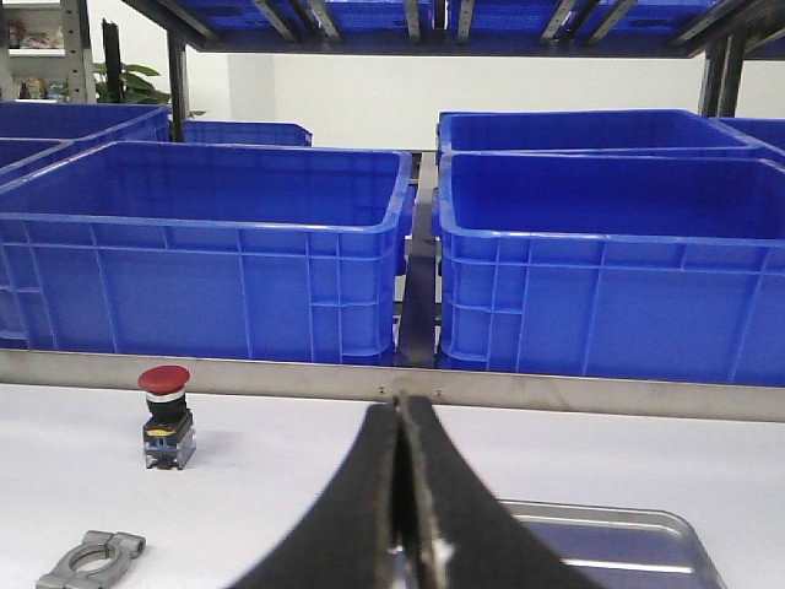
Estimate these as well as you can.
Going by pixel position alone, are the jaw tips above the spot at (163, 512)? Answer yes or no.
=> Yes.
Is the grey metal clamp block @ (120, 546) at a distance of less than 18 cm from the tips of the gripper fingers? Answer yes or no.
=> No
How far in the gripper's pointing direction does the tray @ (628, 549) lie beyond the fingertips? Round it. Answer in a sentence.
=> The approach depth from the fingertips to the tray @ (628, 549) is about 9 in.
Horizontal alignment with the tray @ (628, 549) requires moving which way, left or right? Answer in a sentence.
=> The lateral correction needed for the tray @ (628, 549) is to the right.
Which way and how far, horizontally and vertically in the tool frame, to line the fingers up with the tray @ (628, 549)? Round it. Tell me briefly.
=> It's 6 in to the right and 9 in down.
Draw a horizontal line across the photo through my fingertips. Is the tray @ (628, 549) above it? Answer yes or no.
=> No.
